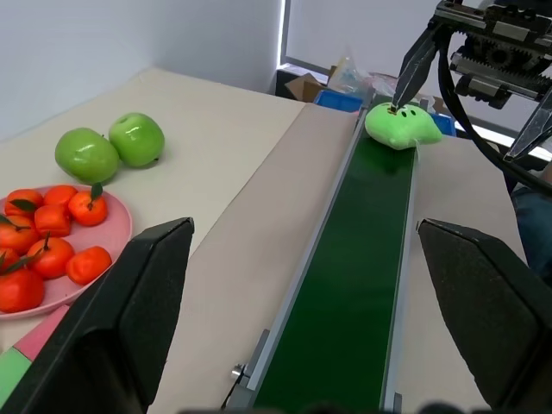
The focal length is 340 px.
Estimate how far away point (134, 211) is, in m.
0.434
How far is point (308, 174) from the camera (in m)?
0.522
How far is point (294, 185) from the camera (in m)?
0.501
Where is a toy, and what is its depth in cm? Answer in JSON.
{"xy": [400, 125], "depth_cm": 44.7}
